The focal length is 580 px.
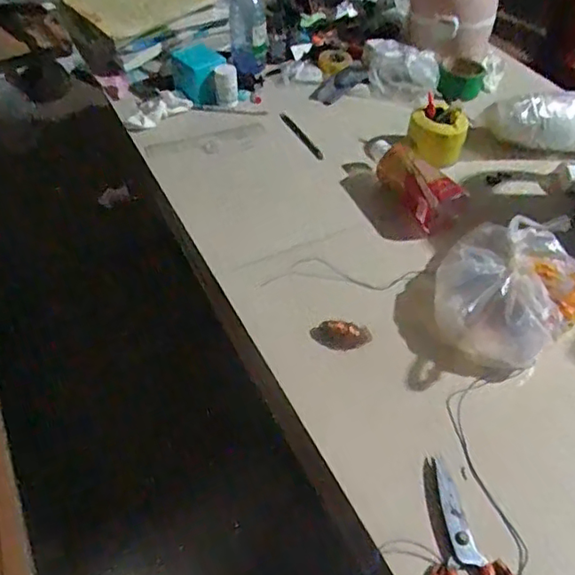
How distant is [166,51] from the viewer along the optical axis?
43.87 inches

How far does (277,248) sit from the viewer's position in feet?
2.554

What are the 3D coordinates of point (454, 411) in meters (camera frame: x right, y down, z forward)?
(0.179, 0.133, 0.622)

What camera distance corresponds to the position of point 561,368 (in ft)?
2.139

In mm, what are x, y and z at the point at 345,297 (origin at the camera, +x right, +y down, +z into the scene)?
(72, 13, 723)

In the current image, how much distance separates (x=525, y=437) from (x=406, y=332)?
17.2 cm

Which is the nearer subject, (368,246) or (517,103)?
(368,246)

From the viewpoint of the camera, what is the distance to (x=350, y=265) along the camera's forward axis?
2.468 ft

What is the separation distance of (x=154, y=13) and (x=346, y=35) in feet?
1.246

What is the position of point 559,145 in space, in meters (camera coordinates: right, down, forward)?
(0.433, -0.227, 0.925)

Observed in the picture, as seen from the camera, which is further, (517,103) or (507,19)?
(507,19)

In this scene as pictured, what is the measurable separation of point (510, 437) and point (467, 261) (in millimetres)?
214

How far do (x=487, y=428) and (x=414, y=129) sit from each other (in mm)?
471

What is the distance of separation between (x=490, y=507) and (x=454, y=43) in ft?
2.786

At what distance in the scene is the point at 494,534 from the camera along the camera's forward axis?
0.528 meters

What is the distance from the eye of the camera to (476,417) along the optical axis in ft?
2.023

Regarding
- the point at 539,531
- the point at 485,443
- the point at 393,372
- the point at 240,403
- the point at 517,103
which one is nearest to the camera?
the point at 539,531

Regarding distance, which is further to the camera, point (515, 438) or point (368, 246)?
point (368, 246)

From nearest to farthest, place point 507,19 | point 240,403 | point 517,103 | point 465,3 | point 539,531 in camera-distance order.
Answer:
point 539,531 < point 240,403 < point 517,103 < point 465,3 < point 507,19

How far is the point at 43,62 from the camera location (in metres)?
1.631

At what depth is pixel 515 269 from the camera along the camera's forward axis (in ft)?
2.187

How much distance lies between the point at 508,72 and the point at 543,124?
246 mm

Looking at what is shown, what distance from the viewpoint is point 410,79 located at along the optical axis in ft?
3.433
